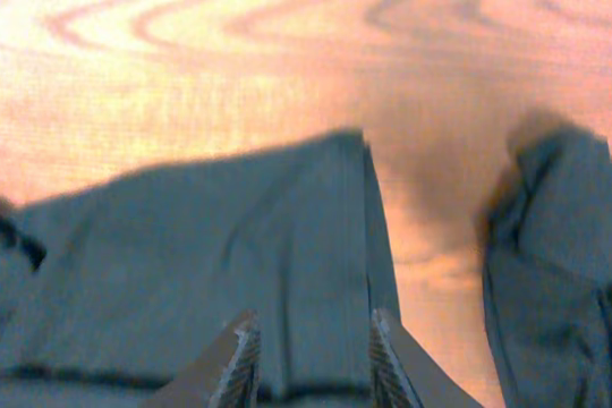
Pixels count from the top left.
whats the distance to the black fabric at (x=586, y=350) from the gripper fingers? 0.255 m
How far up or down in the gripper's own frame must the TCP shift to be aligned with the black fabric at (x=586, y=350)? 0.127 m down
